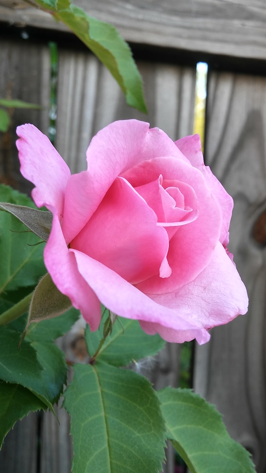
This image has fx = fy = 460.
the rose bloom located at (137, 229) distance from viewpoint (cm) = 18.2
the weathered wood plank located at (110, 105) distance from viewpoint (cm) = 42.3
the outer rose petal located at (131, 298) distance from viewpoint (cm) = 16.2
